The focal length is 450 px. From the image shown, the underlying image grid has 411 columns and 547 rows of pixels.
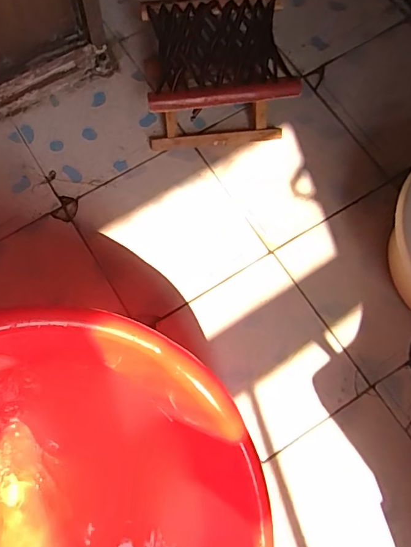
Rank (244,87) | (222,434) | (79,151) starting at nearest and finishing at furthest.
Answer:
1. (222,434)
2. (244,87)
3. (79,151)

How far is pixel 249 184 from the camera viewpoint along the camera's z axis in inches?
36.64

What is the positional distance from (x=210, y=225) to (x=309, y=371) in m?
0.335

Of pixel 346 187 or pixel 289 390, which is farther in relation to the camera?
pixel 346 187

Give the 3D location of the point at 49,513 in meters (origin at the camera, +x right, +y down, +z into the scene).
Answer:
(-0.231, 0.350, 0.643)

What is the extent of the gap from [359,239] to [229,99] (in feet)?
1.224

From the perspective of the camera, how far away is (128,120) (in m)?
0.951

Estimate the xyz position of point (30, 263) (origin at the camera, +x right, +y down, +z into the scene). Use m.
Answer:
(-0.345, -0.020, 0.851)

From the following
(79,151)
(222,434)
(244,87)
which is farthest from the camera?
(79,151)

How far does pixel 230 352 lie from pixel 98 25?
72.0cm

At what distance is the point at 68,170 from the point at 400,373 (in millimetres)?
747

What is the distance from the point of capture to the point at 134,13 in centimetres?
103.5

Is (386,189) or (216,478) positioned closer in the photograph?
(216,478)

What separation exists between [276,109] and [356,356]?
20.51 inches

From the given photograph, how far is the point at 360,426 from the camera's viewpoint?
817 mm

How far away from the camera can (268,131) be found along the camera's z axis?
936 millimetres

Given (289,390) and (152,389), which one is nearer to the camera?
(152,389)

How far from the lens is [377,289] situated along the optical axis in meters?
0.894

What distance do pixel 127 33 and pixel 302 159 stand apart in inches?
20.08

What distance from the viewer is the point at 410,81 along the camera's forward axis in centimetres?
102.0

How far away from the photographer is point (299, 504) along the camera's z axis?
0.771 metres

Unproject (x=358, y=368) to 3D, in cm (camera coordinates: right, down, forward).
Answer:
(27.3, 17.1, 84.6)

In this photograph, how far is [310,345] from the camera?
846 millimetres
